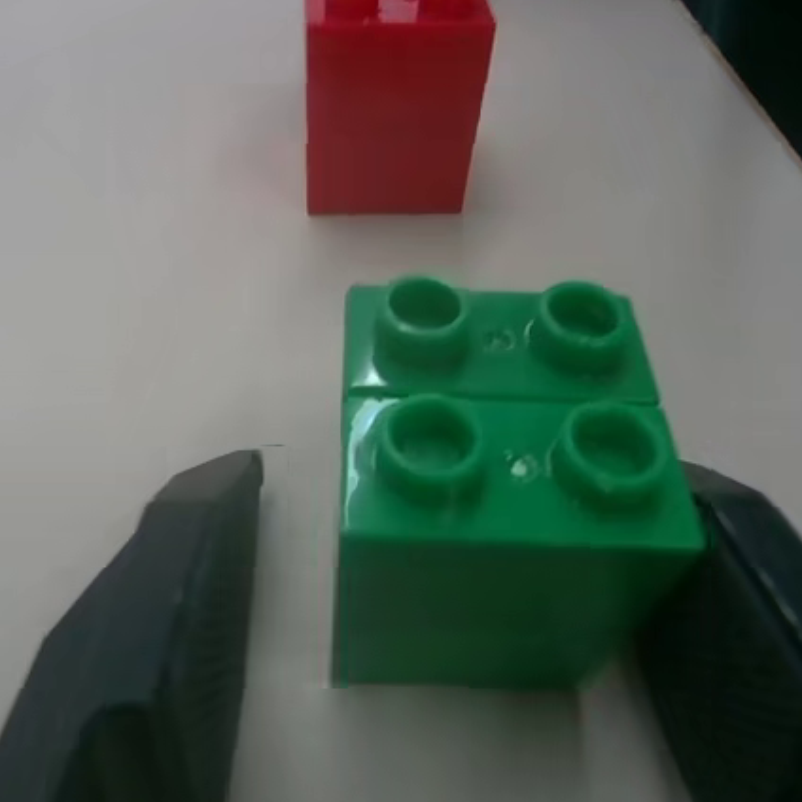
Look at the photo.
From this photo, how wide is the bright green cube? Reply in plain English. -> 1.3 in or so.
